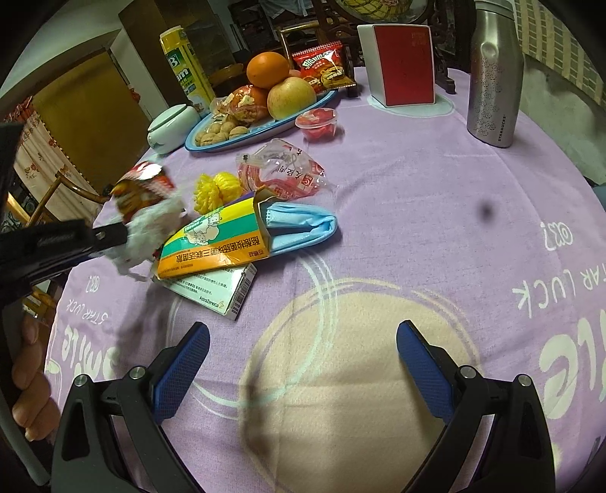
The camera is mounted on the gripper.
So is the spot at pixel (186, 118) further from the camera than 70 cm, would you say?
No.
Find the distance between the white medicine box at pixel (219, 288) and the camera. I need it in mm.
It's 164 mm away.
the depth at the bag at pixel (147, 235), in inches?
It's 6.5 in away.
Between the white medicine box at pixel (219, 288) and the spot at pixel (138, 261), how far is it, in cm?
Approximately 8.6 cm.
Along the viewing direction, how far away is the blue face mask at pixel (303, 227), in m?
Roughly 0.171 m from the viewpoint.
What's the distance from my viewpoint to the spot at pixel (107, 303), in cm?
Roughly 22.6 cm.
